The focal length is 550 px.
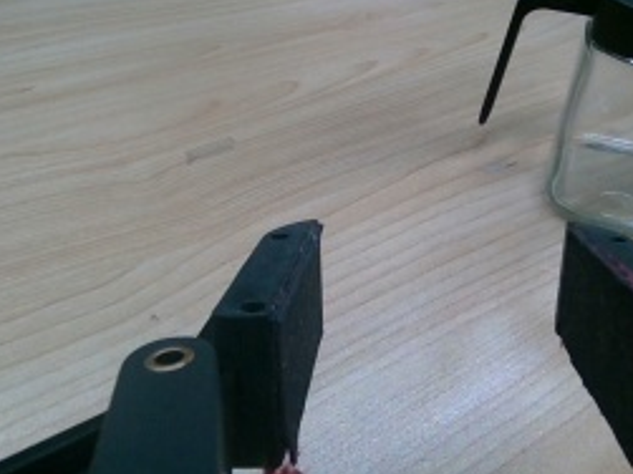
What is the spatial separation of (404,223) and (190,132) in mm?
113

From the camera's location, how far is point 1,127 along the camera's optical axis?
26.6 centimetres

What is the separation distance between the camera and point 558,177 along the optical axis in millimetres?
196

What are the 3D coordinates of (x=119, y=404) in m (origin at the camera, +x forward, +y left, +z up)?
(0.062, 0.021, -0.018)

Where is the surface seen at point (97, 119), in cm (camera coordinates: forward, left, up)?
(26.7, 10.0, 5.4)

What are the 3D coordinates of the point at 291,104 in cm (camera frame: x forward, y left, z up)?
(27.4, 1.1, 6.6)

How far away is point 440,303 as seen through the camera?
6.86 inches

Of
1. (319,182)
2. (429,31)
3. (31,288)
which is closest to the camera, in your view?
(31,288)

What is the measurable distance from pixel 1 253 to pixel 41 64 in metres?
0.153

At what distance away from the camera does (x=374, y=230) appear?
0.663 ft

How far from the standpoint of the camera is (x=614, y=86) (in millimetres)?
164

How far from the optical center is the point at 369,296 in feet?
0.586

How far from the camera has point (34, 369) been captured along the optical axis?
0.546 ft

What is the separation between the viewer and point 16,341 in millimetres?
174

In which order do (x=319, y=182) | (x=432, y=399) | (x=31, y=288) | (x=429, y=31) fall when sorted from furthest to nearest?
(x=429, y=31), (x=319, y=182), (x=31, y=288), (x=432, y=399)

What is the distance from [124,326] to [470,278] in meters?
0.112

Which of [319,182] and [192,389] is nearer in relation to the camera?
[192,389]

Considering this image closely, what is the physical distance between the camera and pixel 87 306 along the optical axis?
183 mm

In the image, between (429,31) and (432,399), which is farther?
(429,31)

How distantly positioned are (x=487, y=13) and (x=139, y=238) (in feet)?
0.921

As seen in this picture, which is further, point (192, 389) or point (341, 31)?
point (341, 31)

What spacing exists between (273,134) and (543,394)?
0.163 metres

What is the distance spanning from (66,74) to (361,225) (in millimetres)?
193
